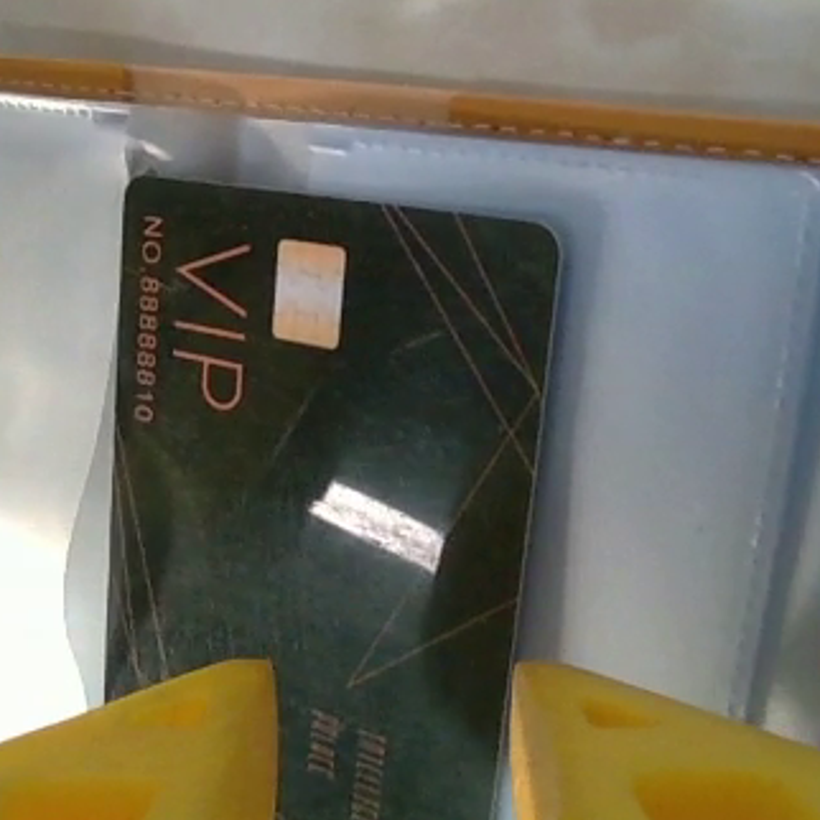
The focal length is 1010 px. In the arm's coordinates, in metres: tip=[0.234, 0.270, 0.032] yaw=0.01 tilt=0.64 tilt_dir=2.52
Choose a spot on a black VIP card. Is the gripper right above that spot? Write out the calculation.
Black VIP card: pixel (324, 530)
Going straight down, the gripper lands at: (460, 662)
Offset right in the picture ≈ -0.017 m
Offset up in the picture ≈ 0.011 m
Picture right, in the arm's axes = (cos(yaw), sin(yaw)) = (cos(0.01), sin(0.01)) = (1.000, 0.010)
Picture up, in the arm's axes = (-sin(yaw), cos(yaw)) = (-0.010, 1.000)
Move = offset right * picture right + offset up * picture up = -0.017 * (1.000, 0.010) + 0.011 * (-0.010, 1.000) = (-0.017, 0.011) m
Goal = tip + move = (0.234, 0.270) + (-0.017, 0.011) = (0.217, 0.281) m
Length of the move = sqrt((-0.017)^2 + 0.011^2) = 0.02025 m
Lined up (within 0.02 m)? 0.02025 >= 0.02, so no
